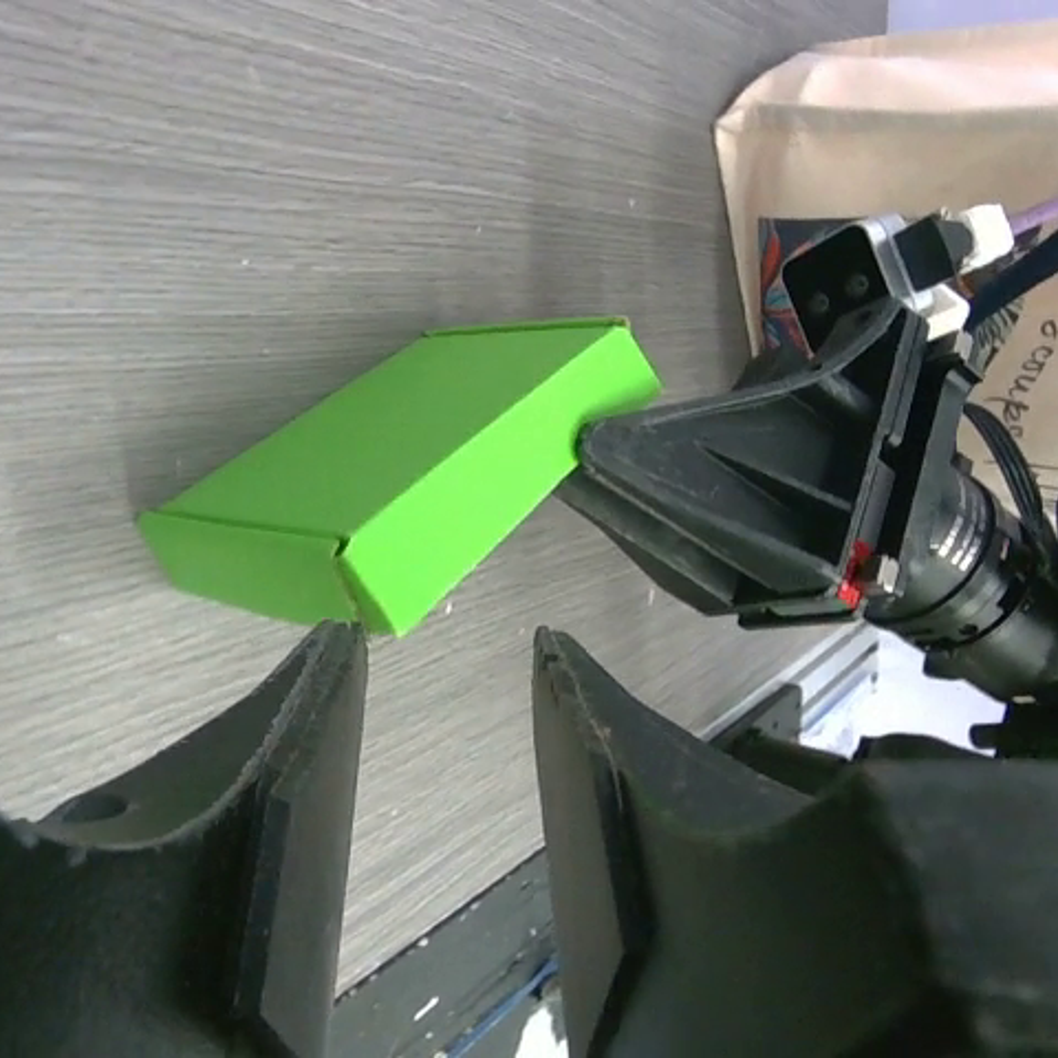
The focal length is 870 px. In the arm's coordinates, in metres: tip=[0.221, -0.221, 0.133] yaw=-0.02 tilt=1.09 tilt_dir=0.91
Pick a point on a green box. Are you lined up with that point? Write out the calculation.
Green box: pixel (353, 516)
Spot straight below the gripper: (104, 575)
Gap right in the image ≈ 0.019 m
Gap up in the image ≈ 0.018 m
Image right, in the arm's axes = (cos(yaw), sin(yaw)) = (cos(-0.02), sin(-0.02)) = (1.000, -0.020)
Image up, in the arm's axes = (-sin(yaw), cos(yaw)) = (0.020, 1.000)
Move = gap right × image right + gap up × image up = 0.019 × (1.000, -0.020) + 0.018 × (0.020, 1.000) = (0.019, 0.018) m
Target = tip + move = (0.221, -0.221) + (0.019, 0.018) = (0.240, -0.203) m
Length of the move = √(0.019² + 0.018²) = 0.026 m
Lined up (within 0.02 m)? 0.026 ≥ 0.02, so no
